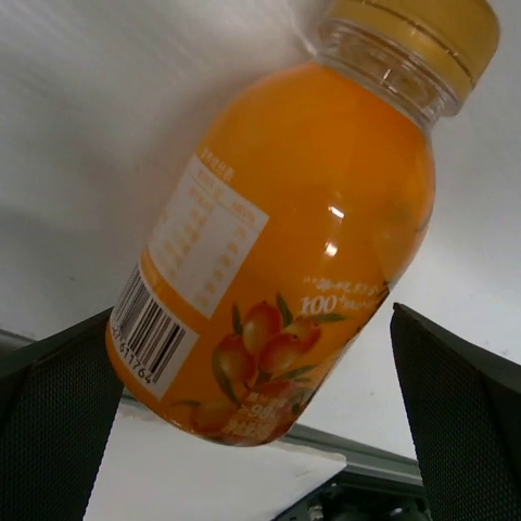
Measured from the fingertips, the orange bottle is 0.06 metres away.
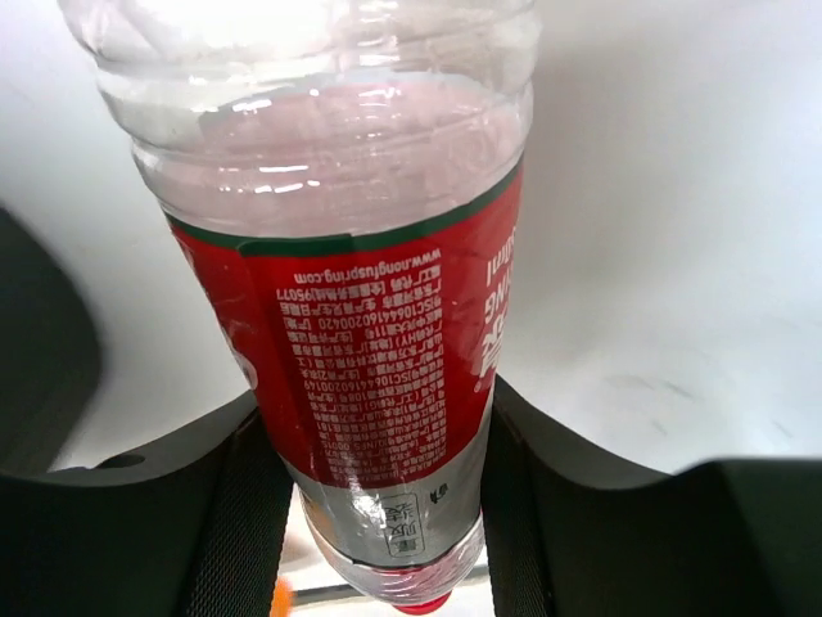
Measured from the fingertips, the red label at [374, 360] is 0.07 metres away.
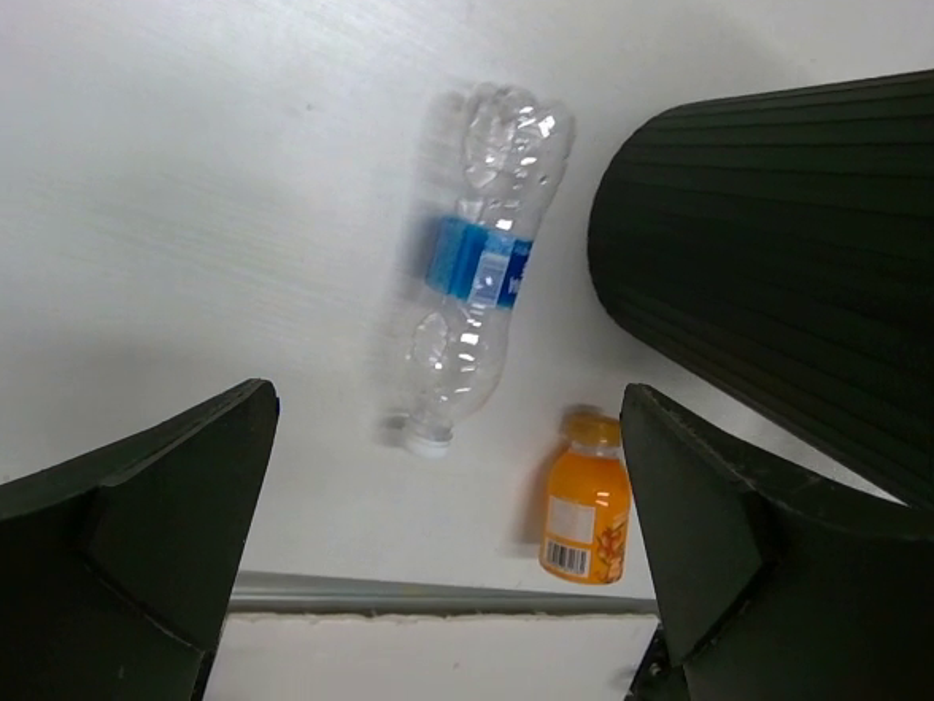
Measured from the fingertips, the blue label at [475, 263] is 0.21 metres away.
